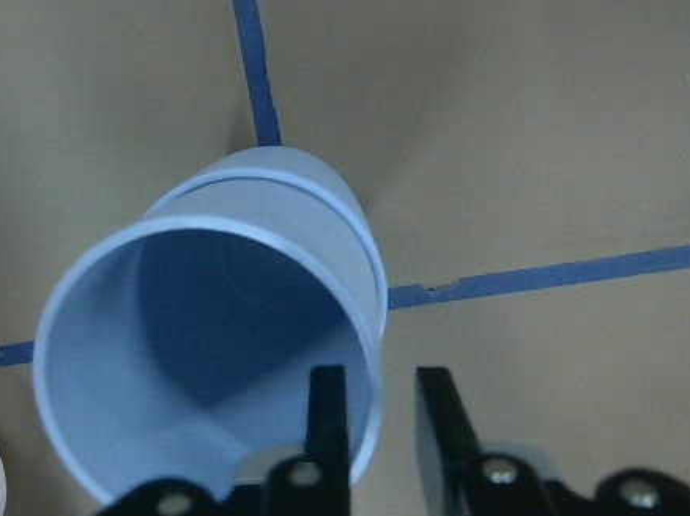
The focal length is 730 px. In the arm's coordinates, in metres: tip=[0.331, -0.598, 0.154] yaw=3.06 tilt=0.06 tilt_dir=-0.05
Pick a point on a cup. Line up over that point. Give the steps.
Cup: pixel (185, 334)
Going straight down, the gripper lands at: (380, 412)
Error right in the image ≈ -0.060 m
Error up in the image ≈ -0.006 m (measured parallel to the ground, though from here the point appears above the landing spot)
Image right, in the arm's axes = (cos(yaw), sin(yaw)) = (cos(3.06), sin(3.06)) = (-0.997, 0.082)
Image up, in the arm's axes = (-sin(yaw), cos(yaw)) = (-0.082, -0.997)
Move = error right × image right + error up × image up = -0.060 × (-0.997, 0.082) + (-0.006) × (-0.082, -0.997) = (0.060, 0.001) m
New position = tip + move = (0.331, -0.598) + (0.060, 0.001) = (0.391, -0.597) m
Distance to move = √(0.060² + 0.001²) = 0.060 m
Lined up before the move (within 0.02 m)? 0.060 ≥ 0.02, so no
